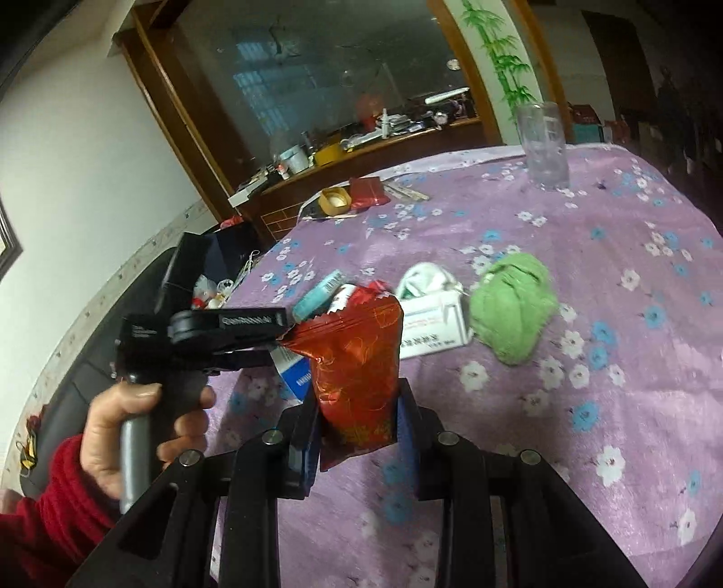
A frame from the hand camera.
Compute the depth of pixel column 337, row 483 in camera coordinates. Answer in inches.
7.1 in.
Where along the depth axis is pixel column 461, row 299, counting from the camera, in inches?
8.1 in.
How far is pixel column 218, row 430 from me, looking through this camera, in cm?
27.2 cm.
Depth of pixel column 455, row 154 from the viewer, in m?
0.600 m.
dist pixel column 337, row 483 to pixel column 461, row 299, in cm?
17.1 cm.
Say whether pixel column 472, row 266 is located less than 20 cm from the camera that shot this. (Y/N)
N.
